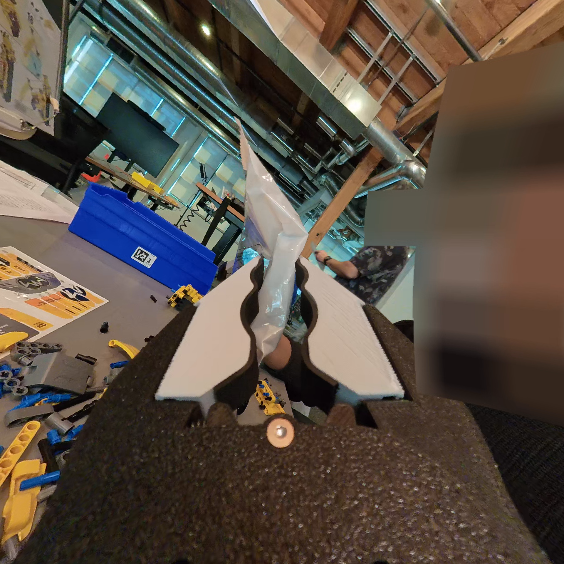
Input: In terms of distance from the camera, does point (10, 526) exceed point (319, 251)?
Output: Nope.
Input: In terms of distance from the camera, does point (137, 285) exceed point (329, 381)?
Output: Yep.
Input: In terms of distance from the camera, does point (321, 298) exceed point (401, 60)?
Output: Nope.
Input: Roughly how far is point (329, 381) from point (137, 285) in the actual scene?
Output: About 46.7 cm.
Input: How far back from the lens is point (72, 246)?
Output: About 40.8 cm.
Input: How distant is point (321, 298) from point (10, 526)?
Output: About 18.2 cm.
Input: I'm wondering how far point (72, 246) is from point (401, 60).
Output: About 353.6 cm.
